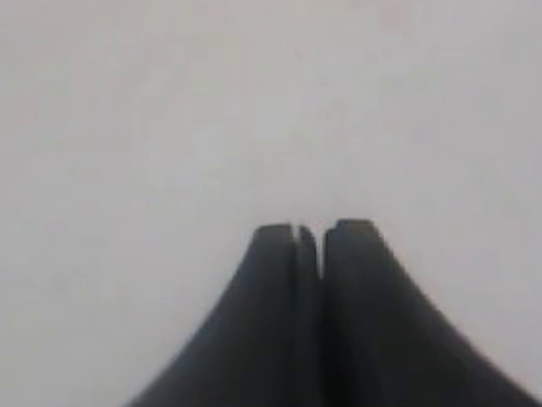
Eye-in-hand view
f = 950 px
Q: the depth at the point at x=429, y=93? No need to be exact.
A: 0.35 m
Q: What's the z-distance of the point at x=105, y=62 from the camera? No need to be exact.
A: 0.39 m
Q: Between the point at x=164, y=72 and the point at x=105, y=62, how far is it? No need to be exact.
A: 0.03 m
